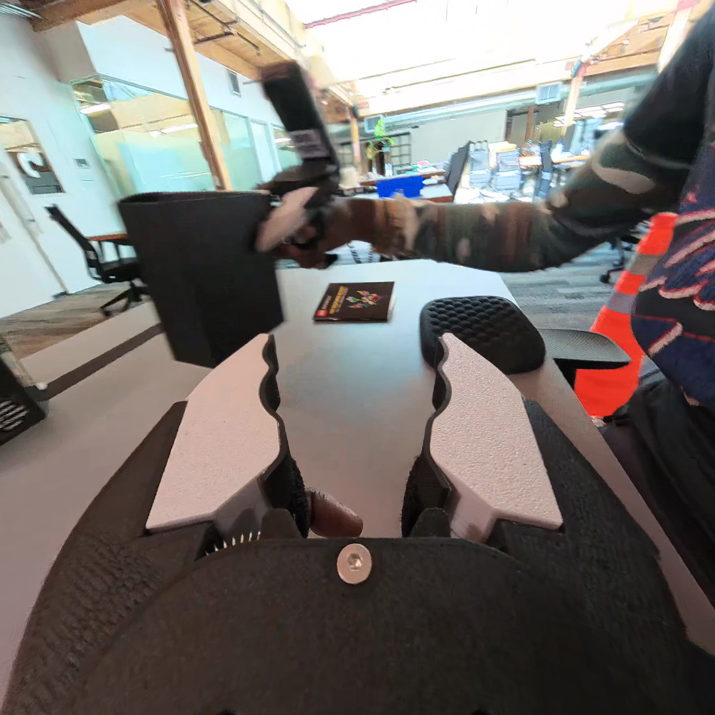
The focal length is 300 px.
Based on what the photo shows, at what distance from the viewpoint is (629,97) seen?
4.70 m

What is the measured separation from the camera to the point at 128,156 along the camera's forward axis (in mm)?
4439

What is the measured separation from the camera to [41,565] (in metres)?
0.18

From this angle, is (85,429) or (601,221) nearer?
(85,429)

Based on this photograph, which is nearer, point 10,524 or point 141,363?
point 10,524

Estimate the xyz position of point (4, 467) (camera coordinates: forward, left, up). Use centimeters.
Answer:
(26.4, 31.1, -9.7)

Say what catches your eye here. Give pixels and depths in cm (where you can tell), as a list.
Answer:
- table (348, 406): 28.0 cm
- orange cone (626, 301)
- black instruction booklet (356, 301): 48.1 cm

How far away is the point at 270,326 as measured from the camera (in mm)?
295

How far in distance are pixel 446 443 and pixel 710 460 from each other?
20.0 cm

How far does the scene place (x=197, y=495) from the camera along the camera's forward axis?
0.210 feet

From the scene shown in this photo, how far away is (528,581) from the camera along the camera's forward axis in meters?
0.05

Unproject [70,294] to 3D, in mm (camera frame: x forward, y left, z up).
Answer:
(4115, 3936, 861)

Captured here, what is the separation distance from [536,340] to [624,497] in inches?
6.50

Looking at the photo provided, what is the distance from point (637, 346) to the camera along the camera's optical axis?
1.00 m

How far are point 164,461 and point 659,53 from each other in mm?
7739

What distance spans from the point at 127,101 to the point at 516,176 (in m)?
5.79

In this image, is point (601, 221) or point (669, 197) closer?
point (669, 197)

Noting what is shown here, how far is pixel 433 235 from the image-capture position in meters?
0.38
